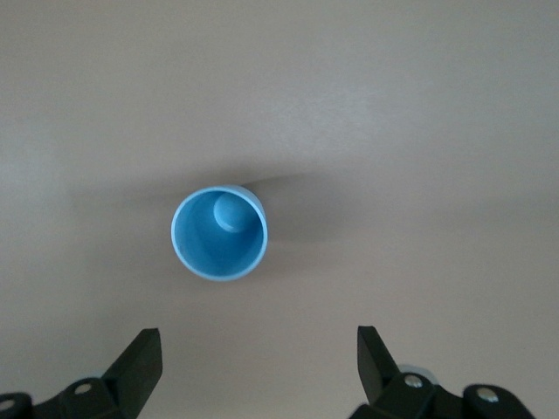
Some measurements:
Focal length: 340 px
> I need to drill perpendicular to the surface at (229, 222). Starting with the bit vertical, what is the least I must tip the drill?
2°.
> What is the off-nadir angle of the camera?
10°.
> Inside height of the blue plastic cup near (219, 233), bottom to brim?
4.2 inches.
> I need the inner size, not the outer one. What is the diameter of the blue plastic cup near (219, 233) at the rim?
2.8 inches.
